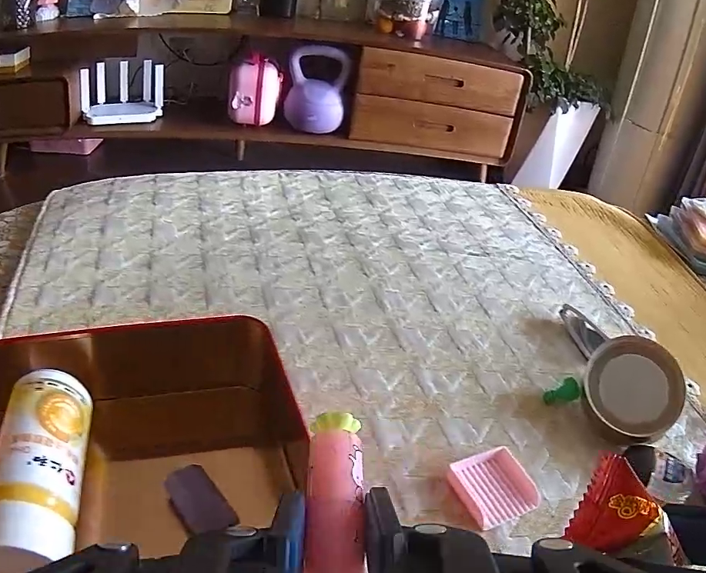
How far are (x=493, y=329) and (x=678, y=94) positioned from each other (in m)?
1.644

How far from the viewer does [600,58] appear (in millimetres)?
1772

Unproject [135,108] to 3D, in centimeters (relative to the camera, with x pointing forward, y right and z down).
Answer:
(165.9, -66.6, -57.3)

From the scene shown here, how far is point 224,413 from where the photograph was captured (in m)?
0.318

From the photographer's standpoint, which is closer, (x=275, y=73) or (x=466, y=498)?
(x=466, y=498)

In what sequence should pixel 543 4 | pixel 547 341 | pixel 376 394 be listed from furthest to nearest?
1. pixel 543 4
2. pixel 547 341
3. pixel 376 394

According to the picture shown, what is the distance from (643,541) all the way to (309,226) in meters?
0.435

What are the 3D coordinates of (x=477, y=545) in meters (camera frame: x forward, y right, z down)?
(0.086, 0.021, 0.042)

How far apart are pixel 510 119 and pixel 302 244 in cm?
140.8

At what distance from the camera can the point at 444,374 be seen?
38.8 cm

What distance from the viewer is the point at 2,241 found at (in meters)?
0.457

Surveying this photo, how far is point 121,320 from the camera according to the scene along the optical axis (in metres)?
0.385

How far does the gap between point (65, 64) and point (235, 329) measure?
1.625 meters

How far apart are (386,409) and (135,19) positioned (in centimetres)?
164.7

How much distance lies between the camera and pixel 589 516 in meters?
0.140

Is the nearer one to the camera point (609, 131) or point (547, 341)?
point (547, 341)

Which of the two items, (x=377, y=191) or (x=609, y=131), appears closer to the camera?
(x=377, y=191)

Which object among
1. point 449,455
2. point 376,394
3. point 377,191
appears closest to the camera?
point 449,455

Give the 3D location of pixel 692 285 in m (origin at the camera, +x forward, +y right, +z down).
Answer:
(0.590, 0.395, -0.013)

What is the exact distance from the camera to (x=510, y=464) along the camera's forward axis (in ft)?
1.041

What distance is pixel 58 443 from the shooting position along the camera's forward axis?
0.233m

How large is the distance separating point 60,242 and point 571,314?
435 mm

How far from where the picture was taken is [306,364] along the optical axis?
0.375m
